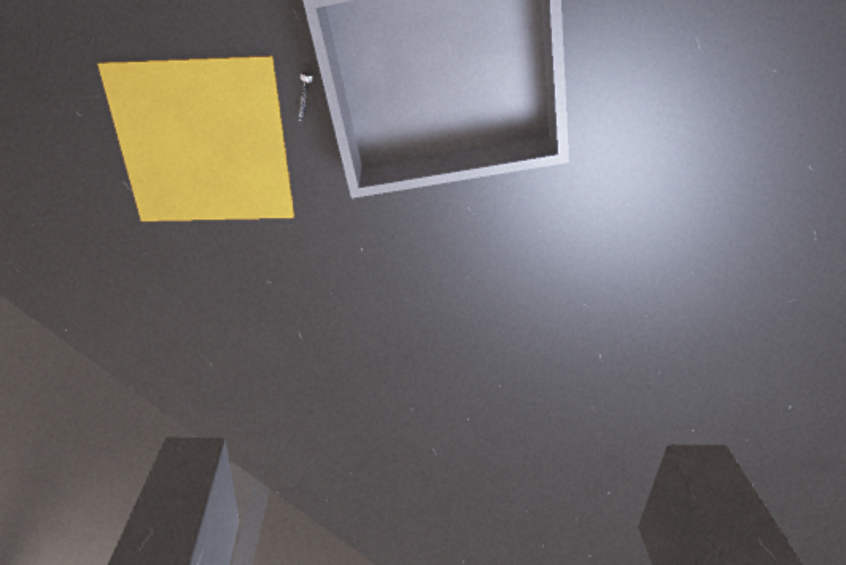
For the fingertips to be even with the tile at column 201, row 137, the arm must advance 30.0 centimeters.
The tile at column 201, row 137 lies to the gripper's left.
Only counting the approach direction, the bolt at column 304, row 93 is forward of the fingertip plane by 29.5 centimeters.
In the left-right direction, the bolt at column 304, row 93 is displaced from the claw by 5.6 centimeters left.
